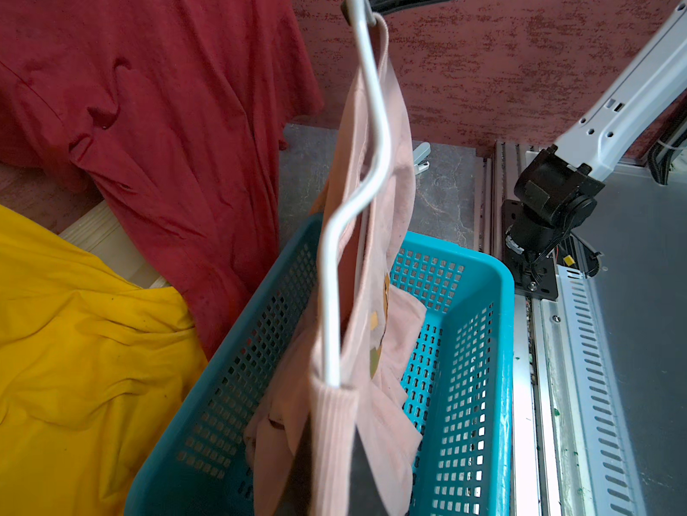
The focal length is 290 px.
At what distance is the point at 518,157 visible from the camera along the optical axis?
666 millimetres

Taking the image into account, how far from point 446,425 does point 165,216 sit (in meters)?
0.433

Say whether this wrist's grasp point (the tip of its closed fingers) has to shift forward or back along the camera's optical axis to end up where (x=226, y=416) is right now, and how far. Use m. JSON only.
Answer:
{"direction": "forward", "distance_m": 0.192}

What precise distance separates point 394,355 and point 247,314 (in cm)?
18.6

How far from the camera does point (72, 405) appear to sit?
295 millimetres

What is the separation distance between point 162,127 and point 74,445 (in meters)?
0.395

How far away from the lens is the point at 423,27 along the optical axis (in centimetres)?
59.6

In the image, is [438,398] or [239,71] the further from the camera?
[239,71]

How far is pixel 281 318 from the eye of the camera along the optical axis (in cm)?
35.6

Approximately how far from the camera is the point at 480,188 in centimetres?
60.6

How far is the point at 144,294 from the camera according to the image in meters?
0.363

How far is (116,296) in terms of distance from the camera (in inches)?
13.66

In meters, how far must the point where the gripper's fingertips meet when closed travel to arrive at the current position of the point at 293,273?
0.282

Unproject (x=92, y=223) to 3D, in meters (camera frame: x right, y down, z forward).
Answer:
(-0.446, -0.057, 0.488)

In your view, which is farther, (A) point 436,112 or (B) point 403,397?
(A) point 436,112

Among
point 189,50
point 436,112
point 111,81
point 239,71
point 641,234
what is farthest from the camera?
point 436,112

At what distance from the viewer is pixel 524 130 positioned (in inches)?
26.54

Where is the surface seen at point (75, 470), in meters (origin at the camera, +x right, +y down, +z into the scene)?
(-0.278, 0.206, 0.286)

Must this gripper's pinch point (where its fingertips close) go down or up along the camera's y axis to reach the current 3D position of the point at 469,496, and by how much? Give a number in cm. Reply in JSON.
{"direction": "down", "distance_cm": 12.8}

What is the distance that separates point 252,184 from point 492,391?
0.438 m

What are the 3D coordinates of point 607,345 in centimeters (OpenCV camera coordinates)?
(34.4, 10.8, 39.7)

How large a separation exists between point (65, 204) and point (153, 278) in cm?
23.2

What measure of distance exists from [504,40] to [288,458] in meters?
0.737

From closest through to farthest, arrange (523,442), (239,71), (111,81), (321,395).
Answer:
1. (321,395)
2. (523,442)
3. (111,81)
4. (239,71)

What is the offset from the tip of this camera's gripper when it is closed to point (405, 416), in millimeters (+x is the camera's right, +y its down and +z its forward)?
(69, 106, 215)

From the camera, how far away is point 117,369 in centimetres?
32.2

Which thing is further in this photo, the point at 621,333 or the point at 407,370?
the point at 621,333
